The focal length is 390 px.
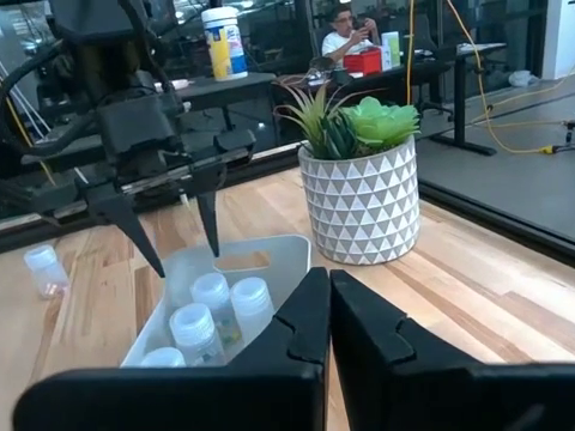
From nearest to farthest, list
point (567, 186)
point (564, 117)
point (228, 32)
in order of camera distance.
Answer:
point (228, 32)
point (567, 186)
point (564, 117)

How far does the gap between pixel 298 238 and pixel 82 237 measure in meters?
0.487

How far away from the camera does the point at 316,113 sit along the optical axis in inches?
16.48

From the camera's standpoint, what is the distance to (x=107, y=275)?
0.530 m

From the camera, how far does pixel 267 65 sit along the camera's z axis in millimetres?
3443

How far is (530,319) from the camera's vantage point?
32.2cm

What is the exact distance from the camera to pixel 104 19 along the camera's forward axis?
0.268 metres

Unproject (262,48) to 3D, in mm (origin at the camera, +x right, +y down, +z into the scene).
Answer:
(-212, -1457, 3388)

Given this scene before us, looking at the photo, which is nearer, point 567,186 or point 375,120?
point 375,120

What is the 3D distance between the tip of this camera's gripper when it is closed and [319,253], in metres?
0.378

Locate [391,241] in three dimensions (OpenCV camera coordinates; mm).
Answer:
(115, 28, 428)

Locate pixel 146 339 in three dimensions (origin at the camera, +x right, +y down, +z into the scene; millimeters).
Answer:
(-110, 97, 305)

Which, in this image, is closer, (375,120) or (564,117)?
(375,120)

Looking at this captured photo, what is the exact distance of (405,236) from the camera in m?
0.435

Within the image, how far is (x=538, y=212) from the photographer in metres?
2.171

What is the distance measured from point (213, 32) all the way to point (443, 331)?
124.8cm

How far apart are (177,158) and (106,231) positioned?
1.366ft

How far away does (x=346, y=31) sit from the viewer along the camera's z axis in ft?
10.586

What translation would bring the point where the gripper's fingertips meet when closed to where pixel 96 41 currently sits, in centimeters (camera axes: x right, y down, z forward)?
(-14.4, -13.8, 15.8)

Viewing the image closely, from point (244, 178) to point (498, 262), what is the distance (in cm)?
51.8

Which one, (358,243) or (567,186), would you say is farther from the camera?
(567,186)

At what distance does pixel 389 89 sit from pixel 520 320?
2.634 meters

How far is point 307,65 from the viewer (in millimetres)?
3510

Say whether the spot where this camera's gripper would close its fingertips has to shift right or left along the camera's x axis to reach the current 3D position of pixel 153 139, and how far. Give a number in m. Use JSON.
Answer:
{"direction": "left", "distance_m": 0.111}

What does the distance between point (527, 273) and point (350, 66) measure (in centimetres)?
259.4

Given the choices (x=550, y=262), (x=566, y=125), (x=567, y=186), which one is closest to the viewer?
(x=550, y=262)

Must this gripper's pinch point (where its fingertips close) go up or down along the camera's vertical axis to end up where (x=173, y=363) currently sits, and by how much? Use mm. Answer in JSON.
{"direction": "down", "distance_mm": 82}
